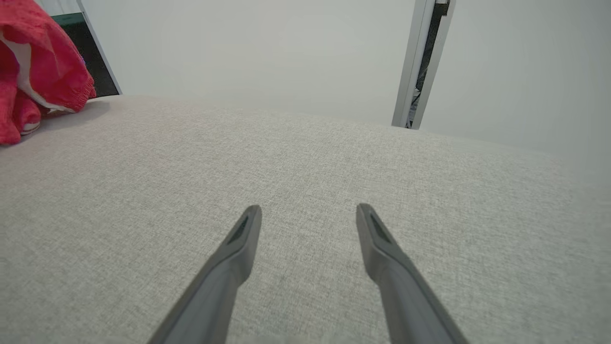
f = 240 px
Prompt: At which pixel can you see the garment, and how far away, in centimetres? Answer unknown if you can't see it.
Response: [43, 61], 30.4cm

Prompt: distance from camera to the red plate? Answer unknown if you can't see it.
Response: unknown

Prompt: Checking: how far is pixel [72, 125] from my camera right now?
Response: 32.7cm

Prompt: If you stretched a string from pixel [94, 114] straight to pixel [355, 48], how long would it be?
Response: 47.4cm

